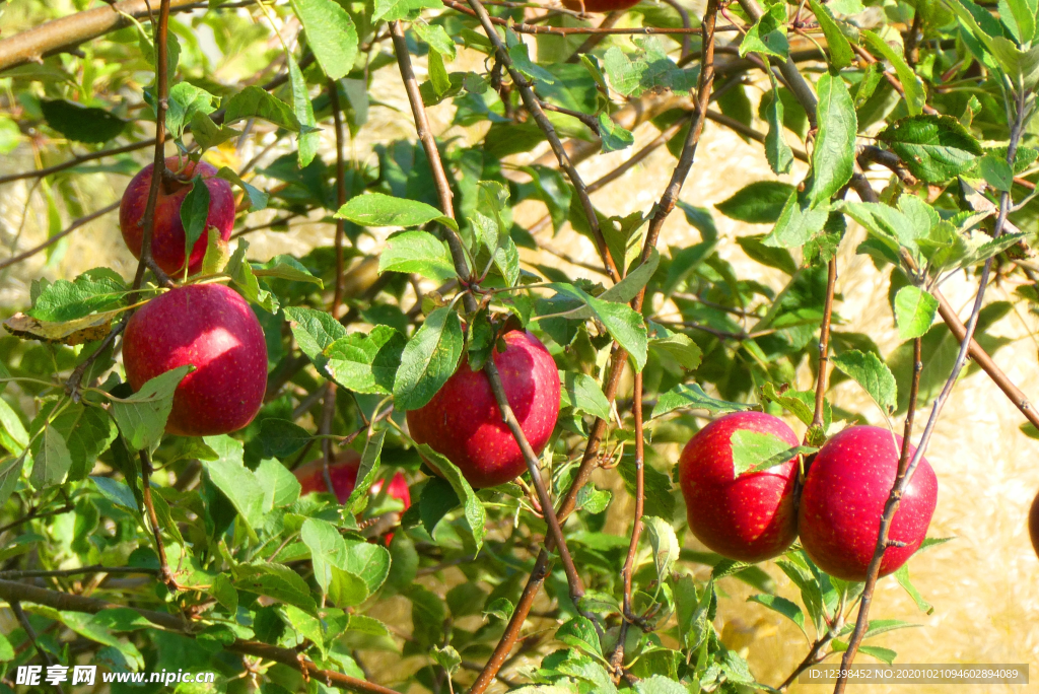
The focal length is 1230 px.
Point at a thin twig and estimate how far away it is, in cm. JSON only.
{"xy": [155, 522], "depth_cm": 66.0}
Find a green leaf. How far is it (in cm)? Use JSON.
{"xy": [832, 139], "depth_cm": 62.8}
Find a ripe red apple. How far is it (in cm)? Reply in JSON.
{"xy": [480, 414], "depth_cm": 60.2}
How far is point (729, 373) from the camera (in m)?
0.956
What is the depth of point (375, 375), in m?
0.573
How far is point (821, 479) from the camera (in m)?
0.702
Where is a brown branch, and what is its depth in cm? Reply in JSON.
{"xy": [473, 303], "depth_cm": 58.6}
